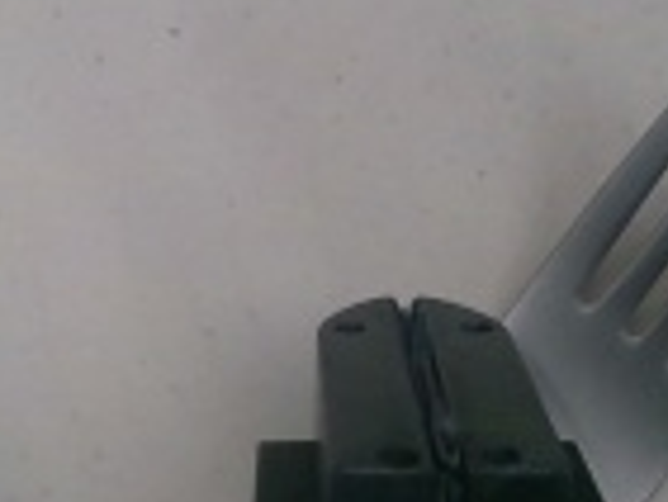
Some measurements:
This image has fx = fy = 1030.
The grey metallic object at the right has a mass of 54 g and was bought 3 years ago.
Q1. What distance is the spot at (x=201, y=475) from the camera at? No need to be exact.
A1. Roughly 11 cm from the viewpoint.

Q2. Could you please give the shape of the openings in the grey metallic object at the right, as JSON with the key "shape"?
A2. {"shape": "long narrow slots with rounded ends"}

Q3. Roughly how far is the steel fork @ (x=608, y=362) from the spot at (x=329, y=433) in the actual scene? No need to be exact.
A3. About 5 cm apart.

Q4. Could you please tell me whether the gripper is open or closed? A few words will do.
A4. Closed, or very nearly so.

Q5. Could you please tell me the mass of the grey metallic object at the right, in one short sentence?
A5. The grey metallic object has a mass of 54 g.

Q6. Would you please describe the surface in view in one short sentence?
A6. It is a plain, pale greyish surface with a few small dark specks.

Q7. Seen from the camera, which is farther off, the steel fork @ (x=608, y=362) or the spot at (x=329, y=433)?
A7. I think the steel fork @ (x=608, y=362).

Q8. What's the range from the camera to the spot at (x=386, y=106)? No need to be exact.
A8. Roughly 13 cm from the viewpoint.

